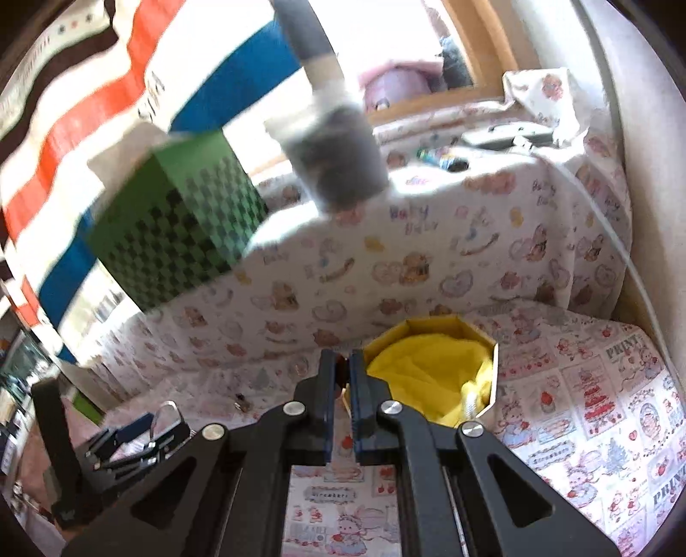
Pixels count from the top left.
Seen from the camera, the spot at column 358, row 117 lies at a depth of 18.2 cm.
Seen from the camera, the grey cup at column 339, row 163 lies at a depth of 19.8 cm.
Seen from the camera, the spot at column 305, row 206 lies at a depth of 27.2 cm.
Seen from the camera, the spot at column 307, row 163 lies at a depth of 20.1 cm.
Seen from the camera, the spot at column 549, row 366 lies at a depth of 17.0 cm.
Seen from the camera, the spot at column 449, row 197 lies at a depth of 18.3 cm.
